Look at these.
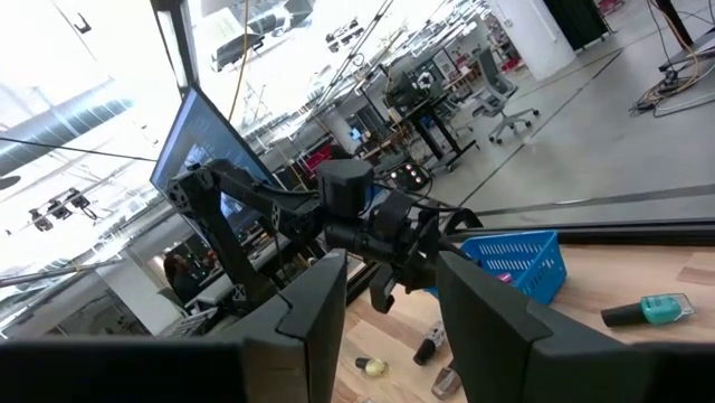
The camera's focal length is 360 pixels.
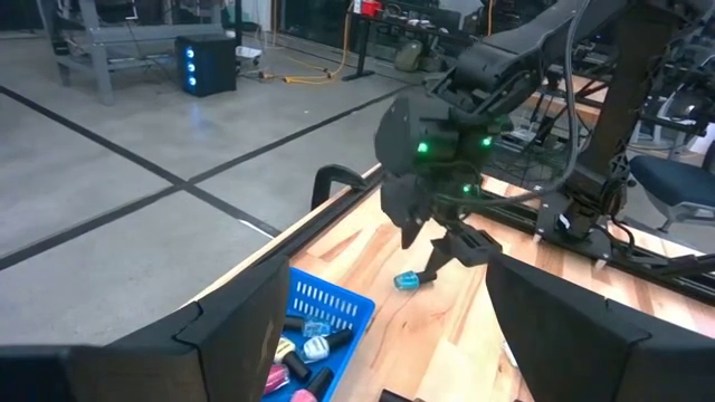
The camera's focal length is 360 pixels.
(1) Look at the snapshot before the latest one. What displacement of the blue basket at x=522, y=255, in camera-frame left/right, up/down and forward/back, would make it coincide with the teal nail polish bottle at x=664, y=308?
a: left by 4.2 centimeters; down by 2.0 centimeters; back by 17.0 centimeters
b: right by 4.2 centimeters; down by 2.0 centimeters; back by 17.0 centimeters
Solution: b
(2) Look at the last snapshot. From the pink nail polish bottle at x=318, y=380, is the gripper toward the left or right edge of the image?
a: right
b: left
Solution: a
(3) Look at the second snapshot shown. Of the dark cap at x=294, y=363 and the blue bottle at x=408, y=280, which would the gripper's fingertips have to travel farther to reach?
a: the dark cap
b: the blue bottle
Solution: b
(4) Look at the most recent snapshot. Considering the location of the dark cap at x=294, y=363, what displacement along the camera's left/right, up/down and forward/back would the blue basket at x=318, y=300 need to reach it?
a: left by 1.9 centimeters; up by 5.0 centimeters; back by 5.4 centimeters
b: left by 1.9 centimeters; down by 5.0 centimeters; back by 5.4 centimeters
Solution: b
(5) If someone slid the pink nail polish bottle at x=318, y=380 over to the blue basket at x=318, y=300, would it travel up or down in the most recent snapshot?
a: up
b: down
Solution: a
